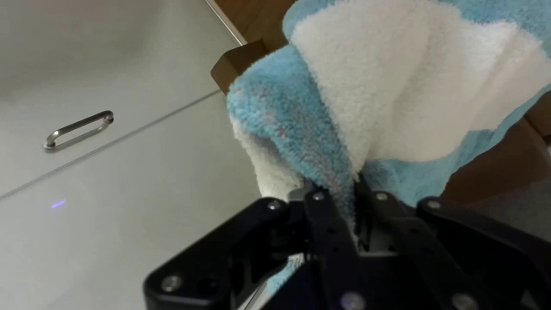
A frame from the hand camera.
### Depth estimate for the brown sofa located at x=499, y=172, please. Answer in cm. Just the number.
71.0

### Depth estimate for the metal handle located at x=79, y=125, please. Answer in cm. Just the number.
103.7

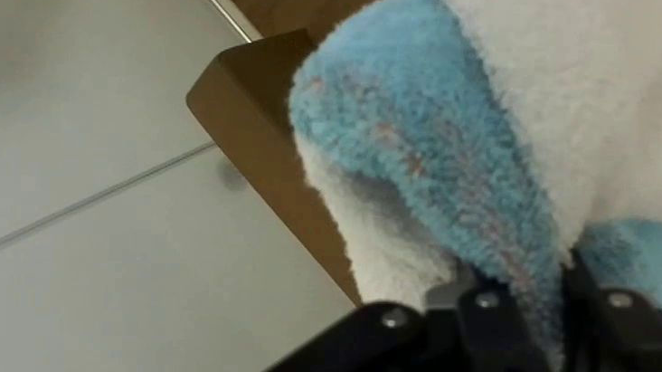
### Depth estimate for the surface at x=570, y=267, please. Answer in cm. Just the number.
14.2

### Depth estimate for the cloth located at x=632, y=49, please. Answer in cm. Just the number.
14.0

